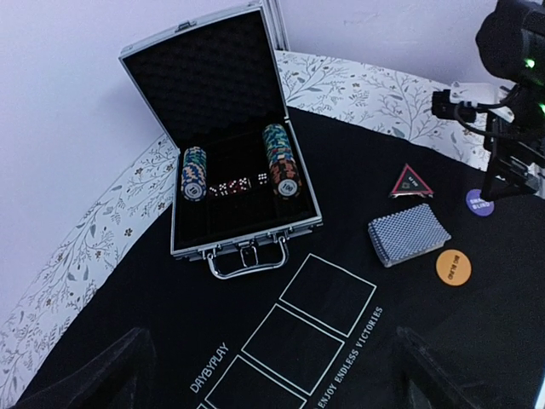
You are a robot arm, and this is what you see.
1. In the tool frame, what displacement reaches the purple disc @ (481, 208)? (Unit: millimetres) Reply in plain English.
It's 299 millimetres right, 67 millimetres down and 239 millimetres forward in the gripper's frame.
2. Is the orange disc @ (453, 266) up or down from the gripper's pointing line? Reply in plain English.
For pointing at the orange disc @ (453, 266), the required vertical shift in the gripper frame is down.
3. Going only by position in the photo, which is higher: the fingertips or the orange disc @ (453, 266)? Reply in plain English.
The orange disc @ (453, 266) is higher in the photo.
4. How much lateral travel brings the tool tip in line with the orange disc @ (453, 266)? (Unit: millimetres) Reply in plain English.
Maybe 224 millimetres right.
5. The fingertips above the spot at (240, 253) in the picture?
No.
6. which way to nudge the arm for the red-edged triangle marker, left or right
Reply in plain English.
Confirmed: right.
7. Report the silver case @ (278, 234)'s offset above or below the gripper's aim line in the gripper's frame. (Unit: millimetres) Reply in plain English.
The gripper's vertical error to the silver case @ (278, 234), expressed in its own frame, is 105 millimetres down.
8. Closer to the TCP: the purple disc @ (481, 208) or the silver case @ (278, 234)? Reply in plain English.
The answer is the silver case.
